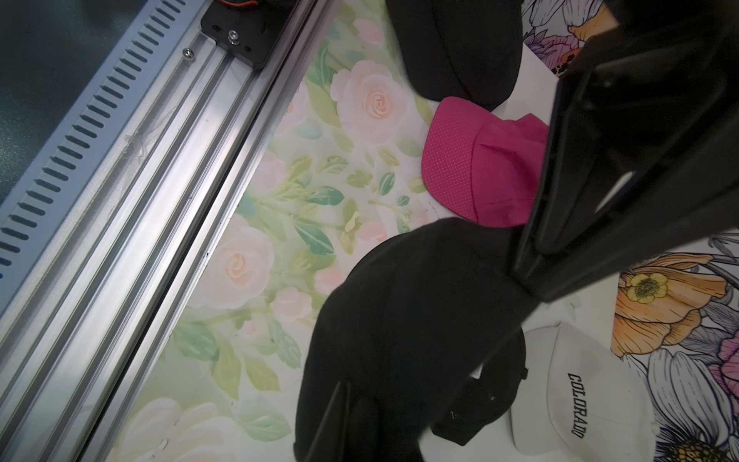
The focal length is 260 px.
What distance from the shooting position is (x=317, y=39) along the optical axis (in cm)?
33.1

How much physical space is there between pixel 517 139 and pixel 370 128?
20.1 centimetres

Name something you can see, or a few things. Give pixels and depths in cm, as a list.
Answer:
- pink cap [479,160]: 36.7 cm

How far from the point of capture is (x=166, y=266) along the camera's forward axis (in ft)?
0.83

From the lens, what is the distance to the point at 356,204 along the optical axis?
332 mm

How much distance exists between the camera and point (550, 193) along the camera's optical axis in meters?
0.10

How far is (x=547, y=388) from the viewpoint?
0.41m

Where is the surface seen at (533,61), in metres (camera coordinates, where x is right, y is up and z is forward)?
(0.325, 0.320, 0.490)

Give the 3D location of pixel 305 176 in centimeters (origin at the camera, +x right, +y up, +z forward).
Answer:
(-6.9, 7.3, 31.1)

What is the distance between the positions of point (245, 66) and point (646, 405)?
26.81 inches

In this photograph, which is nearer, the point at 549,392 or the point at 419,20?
the point at 419,20

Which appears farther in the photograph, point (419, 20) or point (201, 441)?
point (419, 20)

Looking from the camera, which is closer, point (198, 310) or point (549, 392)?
point (198, 310)

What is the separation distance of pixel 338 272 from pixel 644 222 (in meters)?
0.27

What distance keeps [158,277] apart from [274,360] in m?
0.14

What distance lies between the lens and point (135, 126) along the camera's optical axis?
252mm

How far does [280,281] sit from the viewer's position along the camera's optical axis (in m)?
0.29

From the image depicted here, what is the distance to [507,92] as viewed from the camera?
0.41 m
